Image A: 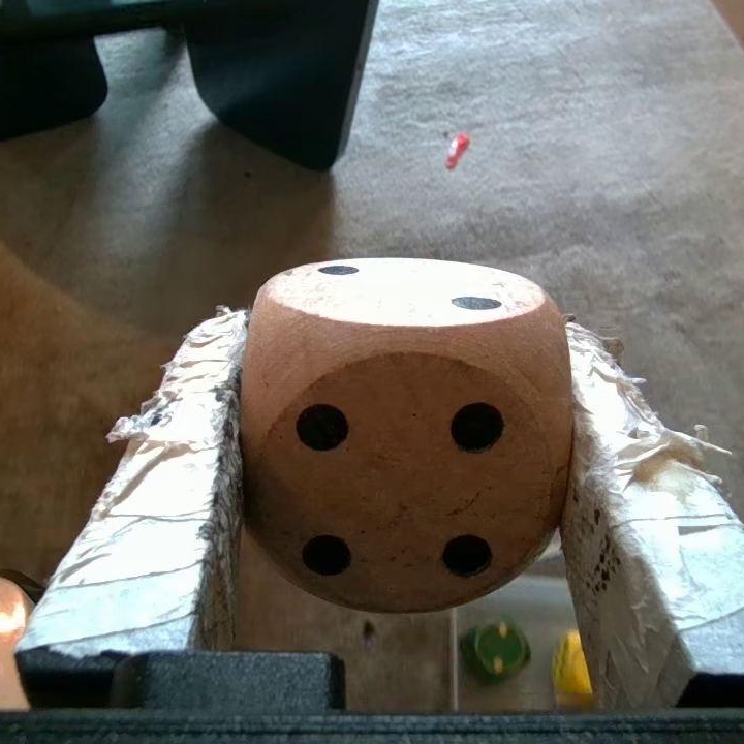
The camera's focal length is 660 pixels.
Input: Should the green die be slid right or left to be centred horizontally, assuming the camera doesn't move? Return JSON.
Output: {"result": "left"}
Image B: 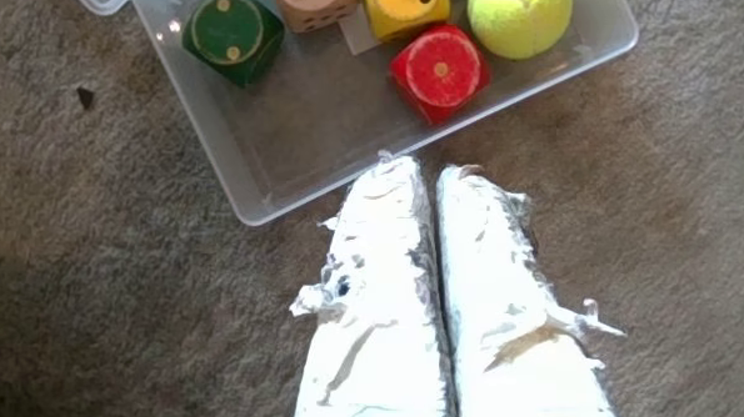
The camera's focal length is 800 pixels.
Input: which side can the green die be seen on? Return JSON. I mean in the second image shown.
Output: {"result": "left"}
